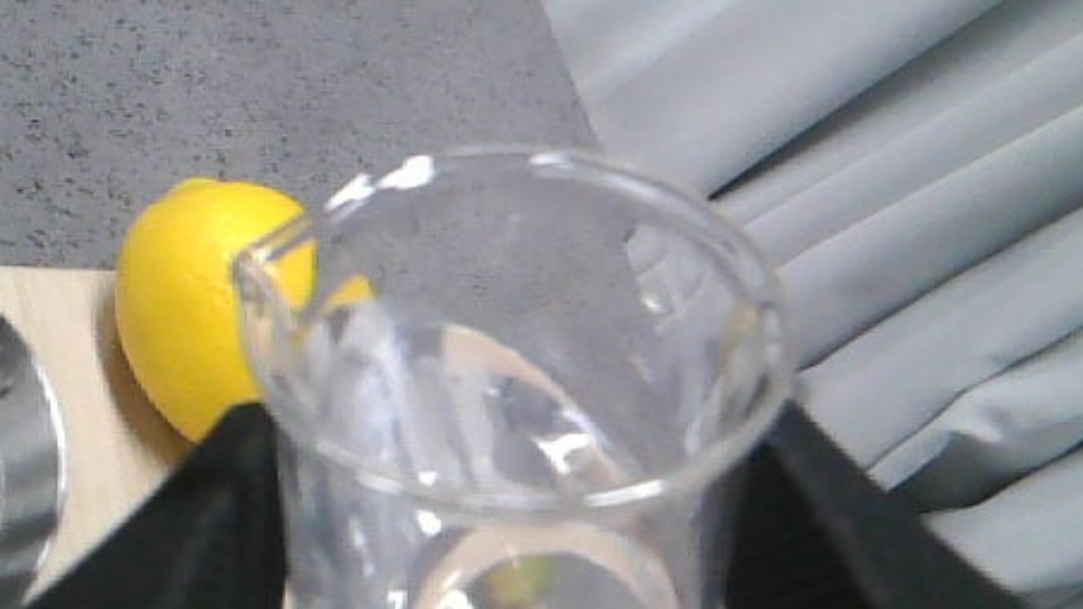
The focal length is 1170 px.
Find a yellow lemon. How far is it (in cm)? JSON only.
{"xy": [173, 293], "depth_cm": 31.5}
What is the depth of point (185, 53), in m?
0.461
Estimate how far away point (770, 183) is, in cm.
64.9
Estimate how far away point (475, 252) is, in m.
0.121
